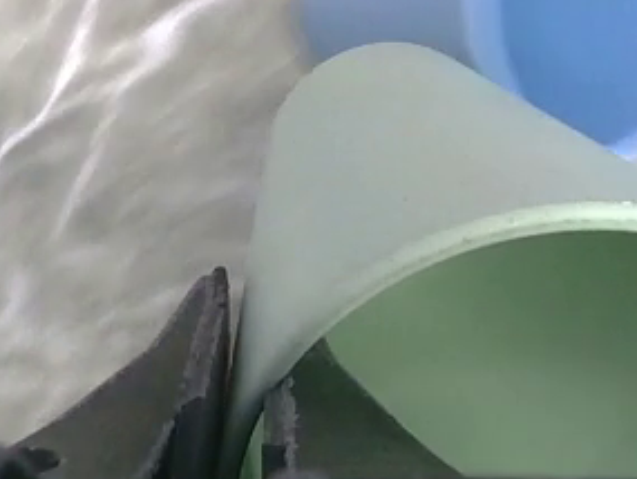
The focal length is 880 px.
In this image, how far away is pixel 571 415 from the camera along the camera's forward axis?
163 mm

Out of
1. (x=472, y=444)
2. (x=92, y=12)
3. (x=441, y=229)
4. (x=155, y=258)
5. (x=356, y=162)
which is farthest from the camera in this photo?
(x=155, y=258)

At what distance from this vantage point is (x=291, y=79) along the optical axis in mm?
335

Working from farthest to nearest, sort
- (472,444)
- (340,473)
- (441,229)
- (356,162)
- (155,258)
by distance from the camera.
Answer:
(155,258) > (472,444) > (356,162) > (441,229) > (340,473)

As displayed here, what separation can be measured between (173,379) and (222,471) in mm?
22

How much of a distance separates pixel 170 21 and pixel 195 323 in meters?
0.21

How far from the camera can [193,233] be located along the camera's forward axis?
1.092 feet

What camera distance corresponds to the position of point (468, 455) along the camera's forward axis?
16.6cm

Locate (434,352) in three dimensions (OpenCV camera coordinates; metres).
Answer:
(0.024, 0.023, 0.181)

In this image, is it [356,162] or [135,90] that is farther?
[135,90]

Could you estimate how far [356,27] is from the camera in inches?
11.22

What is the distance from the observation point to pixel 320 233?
114mm

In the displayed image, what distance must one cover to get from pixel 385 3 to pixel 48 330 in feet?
0.55

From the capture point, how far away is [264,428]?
86 millimetres

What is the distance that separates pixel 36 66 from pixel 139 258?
0.08 m

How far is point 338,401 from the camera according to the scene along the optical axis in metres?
0.09

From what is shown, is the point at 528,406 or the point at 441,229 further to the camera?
the point at 528,406

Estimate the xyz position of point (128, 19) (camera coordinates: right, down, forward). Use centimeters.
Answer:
(-6.7, -7.8, 30.5)

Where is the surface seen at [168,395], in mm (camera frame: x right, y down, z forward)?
(-16, 17, 94)

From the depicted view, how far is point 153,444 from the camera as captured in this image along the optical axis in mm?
81

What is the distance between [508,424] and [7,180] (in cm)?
20.3

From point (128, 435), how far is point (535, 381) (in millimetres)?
107

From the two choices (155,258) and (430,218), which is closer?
(430,218)
